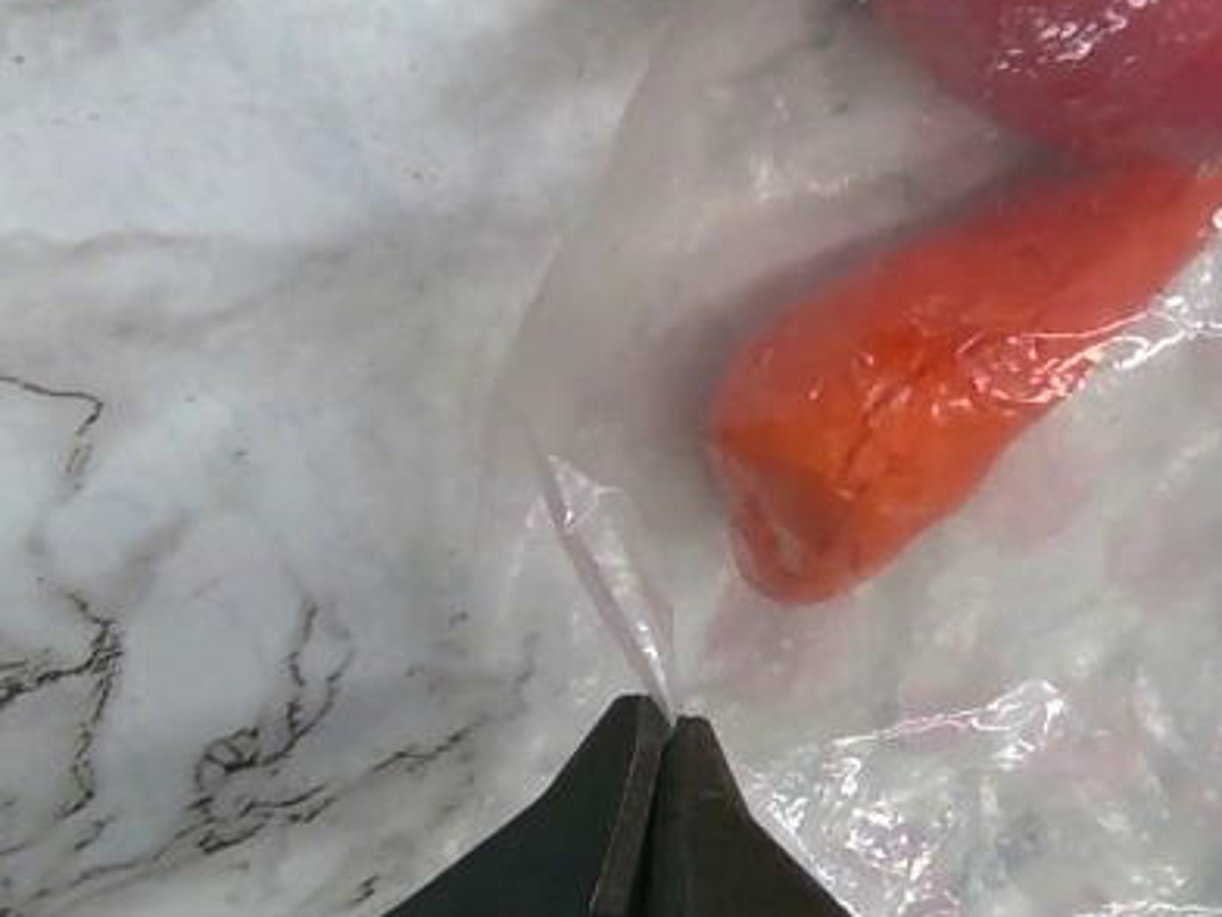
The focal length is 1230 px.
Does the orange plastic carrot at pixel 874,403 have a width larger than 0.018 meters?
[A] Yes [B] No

[A]

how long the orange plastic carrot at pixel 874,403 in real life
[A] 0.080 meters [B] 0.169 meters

[A]

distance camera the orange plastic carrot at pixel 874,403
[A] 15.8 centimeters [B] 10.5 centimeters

[A]

